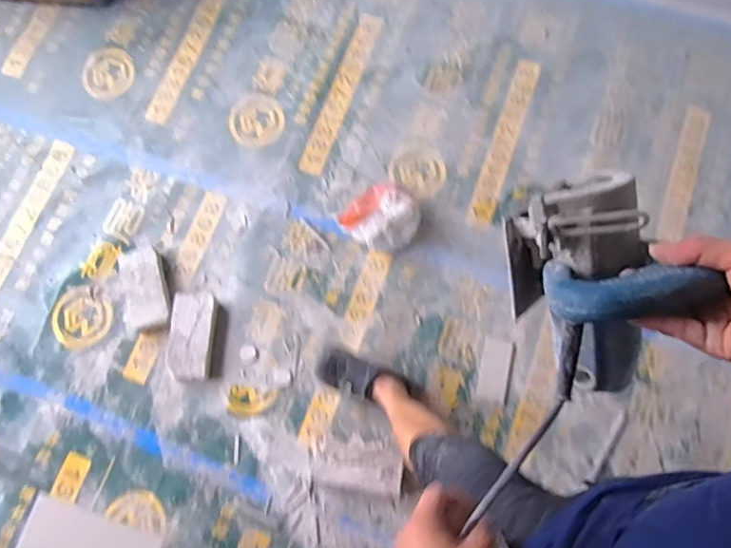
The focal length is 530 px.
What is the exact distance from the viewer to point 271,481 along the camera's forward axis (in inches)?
50.00

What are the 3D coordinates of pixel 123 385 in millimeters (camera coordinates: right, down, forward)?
(-629, 288, 1334)

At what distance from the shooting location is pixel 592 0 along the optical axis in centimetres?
161.9

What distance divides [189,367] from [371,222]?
0.589m

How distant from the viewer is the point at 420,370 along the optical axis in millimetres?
1360

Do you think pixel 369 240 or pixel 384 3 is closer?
pixel 369 240

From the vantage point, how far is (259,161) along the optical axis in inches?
59.46

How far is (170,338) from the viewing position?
1.314m

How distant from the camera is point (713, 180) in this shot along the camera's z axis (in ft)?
4.952

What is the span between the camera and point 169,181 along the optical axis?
1.480m

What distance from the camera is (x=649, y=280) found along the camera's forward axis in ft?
1.334

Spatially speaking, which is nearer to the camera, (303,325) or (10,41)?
(303,325)

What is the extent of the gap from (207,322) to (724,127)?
1537 millimetres

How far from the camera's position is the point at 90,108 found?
1.552m

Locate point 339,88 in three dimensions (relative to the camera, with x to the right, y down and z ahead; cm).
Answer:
(-7.9, -53.7, 156.8)

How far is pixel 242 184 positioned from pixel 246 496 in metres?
0.825

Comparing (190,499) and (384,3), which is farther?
(384,3)

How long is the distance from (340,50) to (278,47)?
18.6 cm

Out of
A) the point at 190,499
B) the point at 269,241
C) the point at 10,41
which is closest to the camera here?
the point at 190,499

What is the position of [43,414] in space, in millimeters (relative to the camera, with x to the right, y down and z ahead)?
(-830, 362, 1311)

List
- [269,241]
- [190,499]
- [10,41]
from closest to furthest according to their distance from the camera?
[190,499] < [269,241] < [10,41]

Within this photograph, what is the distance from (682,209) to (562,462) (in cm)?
75.7

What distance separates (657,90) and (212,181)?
127.9cm
